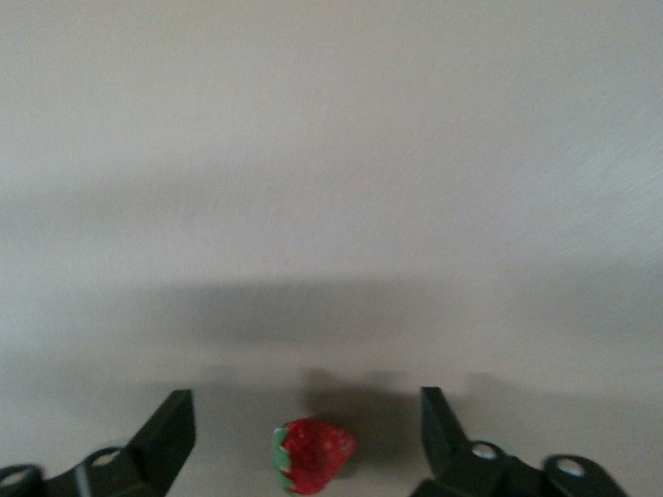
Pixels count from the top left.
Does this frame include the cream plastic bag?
no
